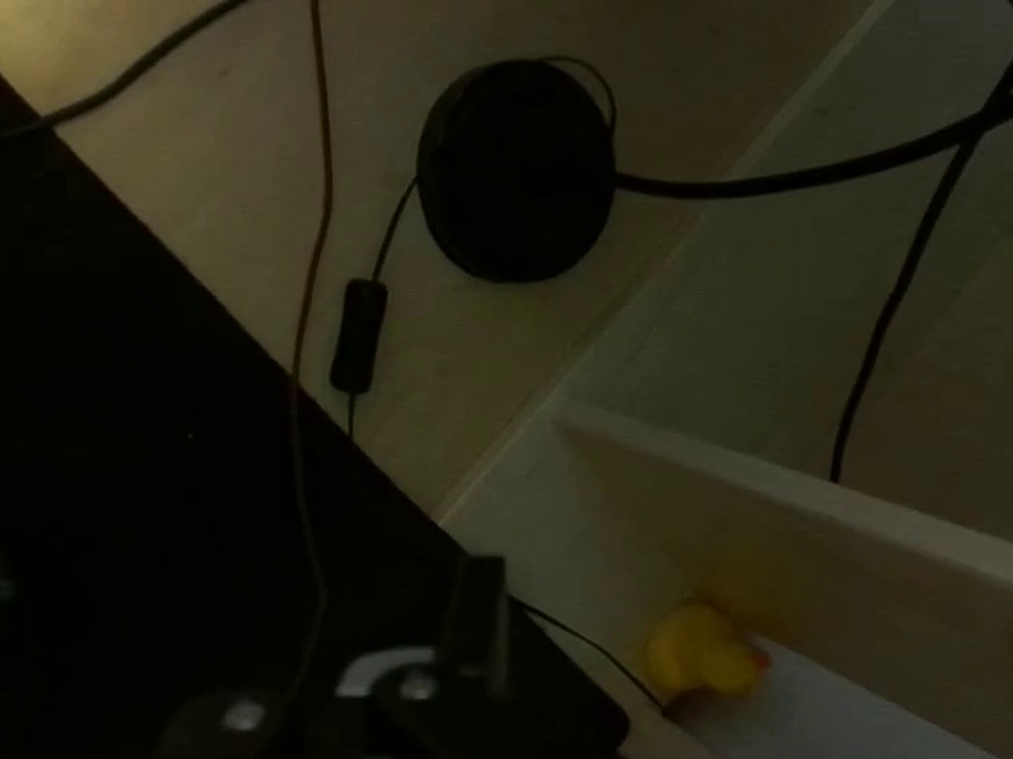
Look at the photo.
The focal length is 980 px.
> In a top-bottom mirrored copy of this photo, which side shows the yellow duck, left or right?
right
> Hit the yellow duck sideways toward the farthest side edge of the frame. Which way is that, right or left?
left
